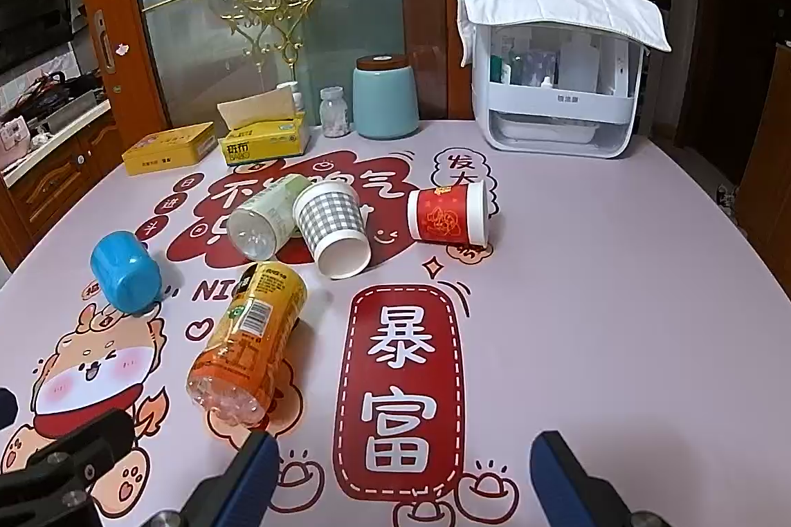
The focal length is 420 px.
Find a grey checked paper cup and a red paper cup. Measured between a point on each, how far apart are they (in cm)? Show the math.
Grey checked paper cup: at (327, 211), depth ~ 39.0 cm
Red paper cup: at (450, 214), depth ~ 40.1 cm
Offset across the image ~ 11.8 cm
Depth offset = 40.1 - 39.0 = 1.1 cm
Total distance = sqrt(offset across the image**2 + depth offset**2) = sqrt(11.8**2 + 1.1**2) = 11.9 cm
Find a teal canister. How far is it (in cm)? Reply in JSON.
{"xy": [385, 99], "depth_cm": 60.6}
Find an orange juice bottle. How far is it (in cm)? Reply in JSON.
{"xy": [231, 380], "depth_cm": 26.0}
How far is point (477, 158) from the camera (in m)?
0.592
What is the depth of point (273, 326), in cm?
30.6
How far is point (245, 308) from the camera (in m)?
0.302
